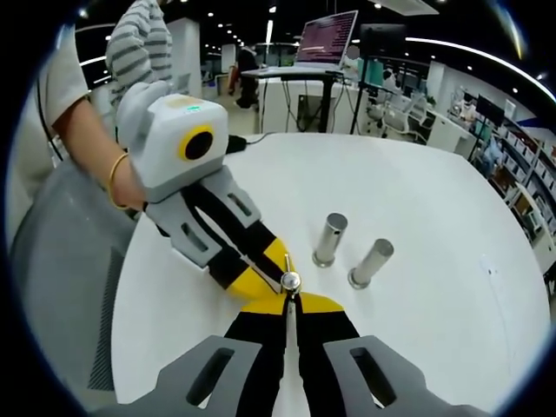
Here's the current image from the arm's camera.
Estimate how far the point at 178,147 lies from the point at 133,265 in the physical scene. (in cm) Spell it out.
Answer:
nineteen centimetres
Estimate how far the point at 360,294 lies from the point at 406,329 in the physical scene. (in cm) Spell it out.
Answer:
seven centimetres
Estimate how far the point at 173,227 lies from the point at 419,129 in the physical scene. (in cm) Spell it out.
Answer:
three hundred ninety-one centimetres
Which of the two, the point at 133,265 or the point at 406,329, is further from the camera?
Answer:
the point at 133,265
Depth reading at the point at 360,294 (cm)? Spell it out.
Answer:
seventeen centimetres
